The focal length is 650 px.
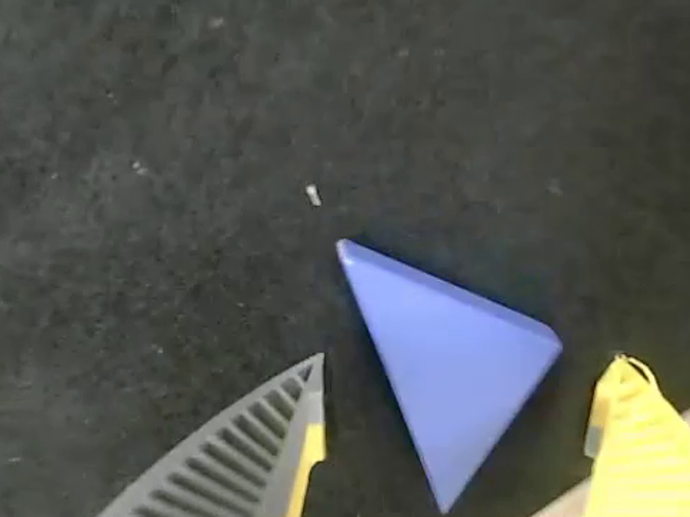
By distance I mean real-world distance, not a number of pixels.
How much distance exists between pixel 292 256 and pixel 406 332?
26mm

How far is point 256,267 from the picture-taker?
0.13 metres

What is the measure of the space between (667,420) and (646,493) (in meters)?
0.02

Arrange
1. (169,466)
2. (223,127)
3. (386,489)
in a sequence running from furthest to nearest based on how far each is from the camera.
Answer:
(386,489) → (223,127) → (169,466)

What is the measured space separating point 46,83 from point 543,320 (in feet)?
0.34

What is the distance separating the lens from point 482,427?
5.18 inches

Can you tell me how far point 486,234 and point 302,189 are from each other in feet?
0.12

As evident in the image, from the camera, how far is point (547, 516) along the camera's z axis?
0.15 m

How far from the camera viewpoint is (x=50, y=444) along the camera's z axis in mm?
137

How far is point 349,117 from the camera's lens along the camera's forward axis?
0.384 feet

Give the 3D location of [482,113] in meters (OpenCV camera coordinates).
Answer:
(0.025, -0.026, 0.118)

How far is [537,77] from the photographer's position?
117 mm

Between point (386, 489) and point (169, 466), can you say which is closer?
point (169, 466)

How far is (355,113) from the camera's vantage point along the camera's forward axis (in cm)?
11.7

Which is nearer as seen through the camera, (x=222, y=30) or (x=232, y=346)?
(x=222, y=30)

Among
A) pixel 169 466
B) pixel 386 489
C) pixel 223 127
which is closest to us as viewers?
pixel 169 466

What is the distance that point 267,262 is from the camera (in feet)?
0.41

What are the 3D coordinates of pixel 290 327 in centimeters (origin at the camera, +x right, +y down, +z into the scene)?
(-1.1, 1.4, 13.0)

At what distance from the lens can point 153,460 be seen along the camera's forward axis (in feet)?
0.46

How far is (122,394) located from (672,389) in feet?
0.39

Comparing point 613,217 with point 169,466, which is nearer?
point 169,466

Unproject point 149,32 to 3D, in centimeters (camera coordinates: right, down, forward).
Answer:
(-3.2, -3.8, 11.0)

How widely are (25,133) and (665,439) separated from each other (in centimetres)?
11.8
